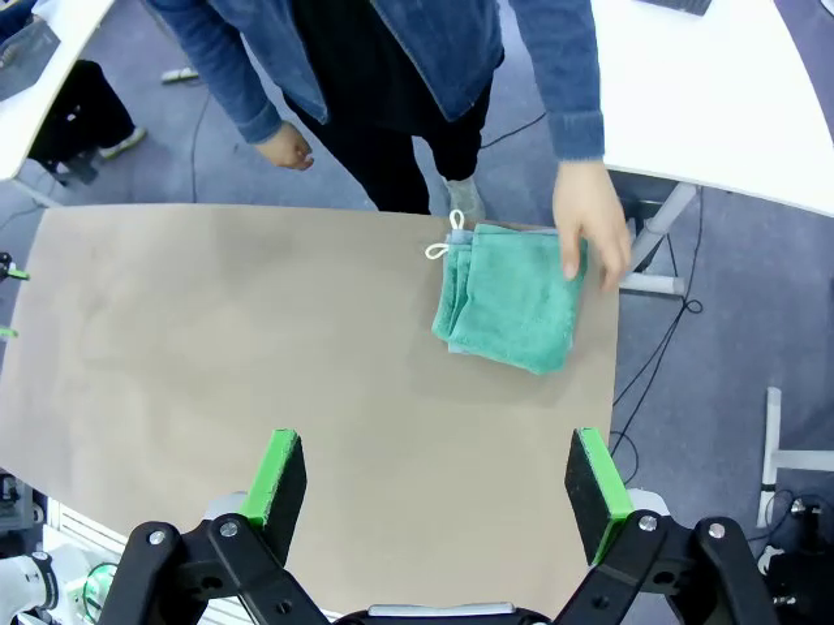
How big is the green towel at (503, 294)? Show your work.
Physical size ≈ 18.5 cm
Opposite edges: (442, 284), (578, 307)
Size in the image = sqrt((578 - 442)^2 + (307 - 284)^2) = 138 px
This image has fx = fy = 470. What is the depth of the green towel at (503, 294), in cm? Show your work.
Distance from the camera = focal length * physical size / size in the image = 470 * 18.5 / 138 = 63.0 cm
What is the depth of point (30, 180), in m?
2.07
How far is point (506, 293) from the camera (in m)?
0.64
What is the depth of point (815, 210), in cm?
62.8
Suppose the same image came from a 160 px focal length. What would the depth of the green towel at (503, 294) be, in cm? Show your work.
Distance from the camera = focal length * physical size / size in the image = 160 * 18.5 / 138 = 21.4 cm
